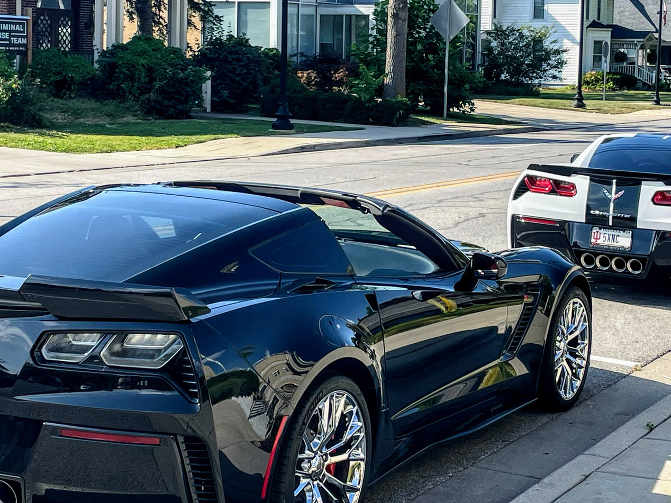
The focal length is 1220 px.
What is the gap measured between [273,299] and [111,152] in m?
19.0

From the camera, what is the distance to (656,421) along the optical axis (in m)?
6.59

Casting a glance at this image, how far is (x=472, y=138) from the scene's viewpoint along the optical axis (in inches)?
1249

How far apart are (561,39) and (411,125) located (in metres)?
38.7

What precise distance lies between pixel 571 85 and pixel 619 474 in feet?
216

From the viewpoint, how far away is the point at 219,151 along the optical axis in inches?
946

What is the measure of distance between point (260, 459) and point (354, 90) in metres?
33.8

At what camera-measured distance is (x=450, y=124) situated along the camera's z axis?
117 ft

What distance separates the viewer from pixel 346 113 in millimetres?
33986

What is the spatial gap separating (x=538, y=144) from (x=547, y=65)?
113 ft

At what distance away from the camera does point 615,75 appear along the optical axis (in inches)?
2919

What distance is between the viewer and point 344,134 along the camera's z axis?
29.4 m

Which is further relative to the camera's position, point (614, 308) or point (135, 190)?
point (614, 308)

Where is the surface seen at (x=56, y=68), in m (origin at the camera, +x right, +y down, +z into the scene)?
(-7.56, -4.96, 32.97)

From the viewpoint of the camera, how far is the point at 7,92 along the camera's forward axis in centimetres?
2678

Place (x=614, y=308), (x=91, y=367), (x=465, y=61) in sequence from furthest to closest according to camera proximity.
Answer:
(x=465, y=61) → (x=614, y=308) → (x=91, y=367)

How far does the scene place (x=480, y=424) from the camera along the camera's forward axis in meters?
6.11

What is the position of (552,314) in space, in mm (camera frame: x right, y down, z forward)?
(1180, 343, 6688)

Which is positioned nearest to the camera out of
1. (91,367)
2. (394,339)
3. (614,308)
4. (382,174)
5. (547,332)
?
(91,367)

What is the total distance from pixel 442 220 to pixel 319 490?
9.42 m

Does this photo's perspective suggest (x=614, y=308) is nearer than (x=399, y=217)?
No

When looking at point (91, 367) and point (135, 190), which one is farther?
point (135, 190)

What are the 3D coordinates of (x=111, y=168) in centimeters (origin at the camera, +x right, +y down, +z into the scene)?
(-370, -138, 2027)
